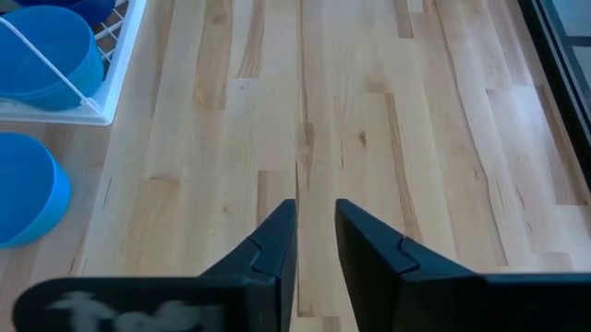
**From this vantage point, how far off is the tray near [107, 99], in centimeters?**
The distance between the lens and the tray near [107, 99] is 35.6 cm.

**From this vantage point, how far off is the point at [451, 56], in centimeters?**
The point at [451, 56] appears at a camera distance of 42.7 cm.

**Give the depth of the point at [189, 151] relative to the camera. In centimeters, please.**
The point at [189, 151] is at a depth of 35.3 cm.

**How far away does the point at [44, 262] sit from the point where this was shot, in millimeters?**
From where the picture was taken, the point at [44, 262] is about 300 mm away.

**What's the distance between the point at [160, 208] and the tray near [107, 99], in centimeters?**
The point at [160, 208] and the tray near [107, 99] sit about 15.1 cm from each other.

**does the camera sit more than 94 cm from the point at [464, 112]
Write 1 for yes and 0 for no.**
0

